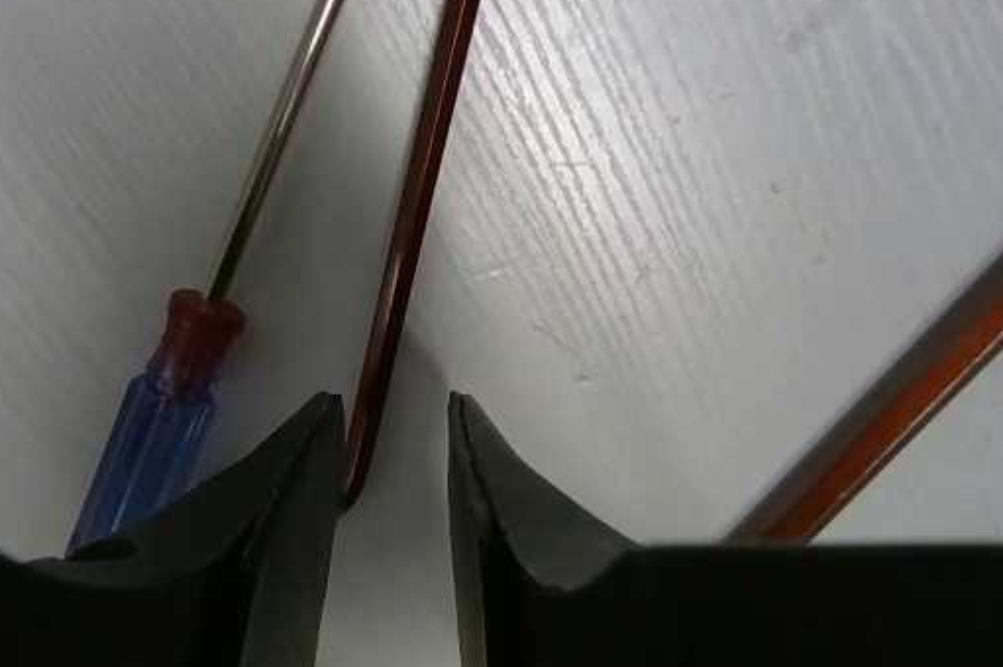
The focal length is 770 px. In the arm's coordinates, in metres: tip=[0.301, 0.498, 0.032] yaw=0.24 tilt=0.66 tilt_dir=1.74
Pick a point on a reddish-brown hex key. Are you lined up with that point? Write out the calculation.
Reddish-brown hex key: pixel (422, 161)
Where the gripper would land if lowered straight down: (393, 393)
Offset right in the picture ≈ 0.006 m
Offset up in the picture ≈ 0.047 m
Picture right, in the arm's axes = (cos(yaw), sin(yaw)) = (cos(0.24), sin(0.24)) = (0.971, 0.238)
Picture up, in the arm's axes = (-sin(yaw), cos(yaw)) = (-0.238, 0.971)
Move = offset right * picture right + offset up * picture up = 0.006 * (0.971, 0.238) + 0.047 * (-0.238, 0.971) = (-0.005, 0.047) m
Target = tip + move = (0.301, 0.498) + (-0.005, 0.047) = (0.296, 0.545) m
Length of the move = sqrt((-0.005)^2 + 0.047^2) = 0.047 m
Lined up (within 0.02 m)? 0.047 >= 0.02, so no
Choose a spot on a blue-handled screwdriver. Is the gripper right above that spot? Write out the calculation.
Blue-handled screwdriver: pixel (154, 436)
Where the gripper would land if lowered straight down: (393, 393)
Offset right in the picture ≈ -0.048 m
Offset up in the picture ≈ -0.006 m
Picture right, in the arm's axes = (cos(yaw), sin(yaw)) = (cos(0.24), sin(0.24)) = (0.971, 0.238)
Picture up, in the arm's axes = (-sin(yaw), cos(yaw)) = (-0.238, 0.971)
Move = offset right * picture right + offset up * picture up = -0.048 * (0.971, 0.238) + (-0.006) * (-0.238, 0.971) = (-0.045, -0.017) m
Target = tip + move = (0.301, 0.498) + (-0.045, -0.017) = (0.256, 0.481) m
Length of the move = sqrt((-0.045)^2 + (-0.017)^2) = 0.048 m
Lined up (within 0.02 m)? 0.048 >= 0.02, so no
